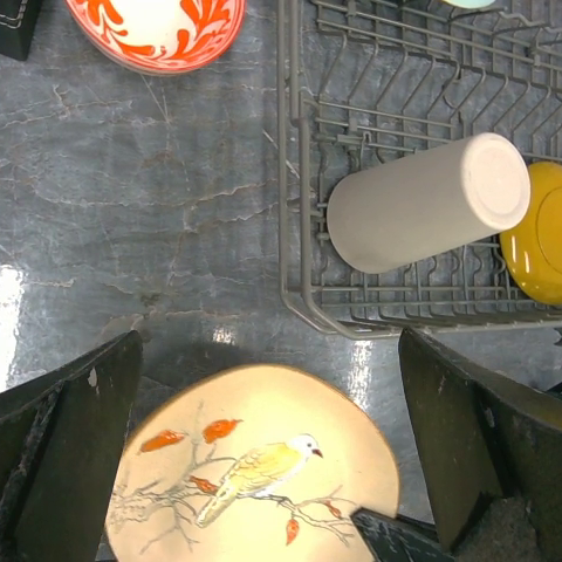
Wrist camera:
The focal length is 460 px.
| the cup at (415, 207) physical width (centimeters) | 7 |
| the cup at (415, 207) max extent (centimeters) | 14 |
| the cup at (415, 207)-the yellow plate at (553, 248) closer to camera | cup |
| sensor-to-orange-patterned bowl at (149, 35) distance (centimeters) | 32 |
